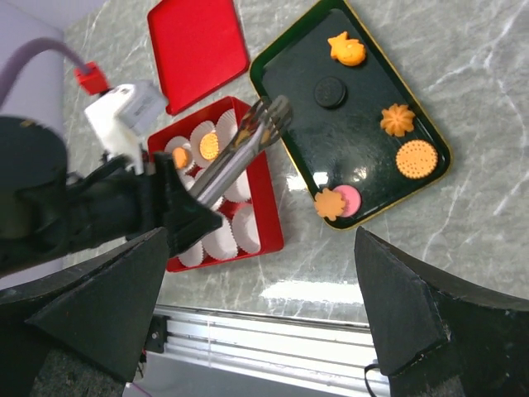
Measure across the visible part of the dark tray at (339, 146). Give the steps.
Real span ≈ 18.4 cm
Edges: (284, 144), (401, 77)
Span in pixels = √((401 - 284)² + (144 - 77)²) = 135 px
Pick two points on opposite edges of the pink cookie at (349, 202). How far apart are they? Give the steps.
Real span ≈ 4.4 cm
Edges: (344, 184), (353, 214)
Span in pixels = √((353 - 344)² + (214 - 184)²) = 31 px
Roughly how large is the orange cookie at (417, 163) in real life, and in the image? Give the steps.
Real span ≈ 4.8 cm
Edges: (417, 140), (417, 178)
Span in pixels = 178 - 140 = 38 px
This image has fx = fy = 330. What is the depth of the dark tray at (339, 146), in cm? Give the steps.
Distance from the camera = focal length · real span / span in pixels = 330 · 18.4 / 135 = 45.0 cm
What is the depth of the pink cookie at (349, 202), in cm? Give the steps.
Distance from the camera = focal length · real span / span in pixels = 330 · 4.4 / 31 = 46.8 cm
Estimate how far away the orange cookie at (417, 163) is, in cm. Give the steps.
Distance from the camera = focal length · real span / span in pixels = 330 · 4.8 / 38 = 41.7 cm
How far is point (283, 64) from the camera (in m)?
0.521
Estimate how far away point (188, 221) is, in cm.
32.0
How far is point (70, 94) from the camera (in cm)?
83.8
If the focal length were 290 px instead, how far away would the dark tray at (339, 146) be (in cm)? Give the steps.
Distance from the camera = focal length · real span / span in pixels = 290 · 18.4 / 135 = 39.5 cm
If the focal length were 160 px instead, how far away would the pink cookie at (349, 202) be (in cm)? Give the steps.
Distance from the camera = focal length · real span / span in pixels = 160 · 4.4 / 31 = 22.7 cm
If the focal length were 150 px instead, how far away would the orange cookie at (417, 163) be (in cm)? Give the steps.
Distance from the camera = focal length · real span / span in pixels = 150 · 4.8 / 38 = 18.9 cm
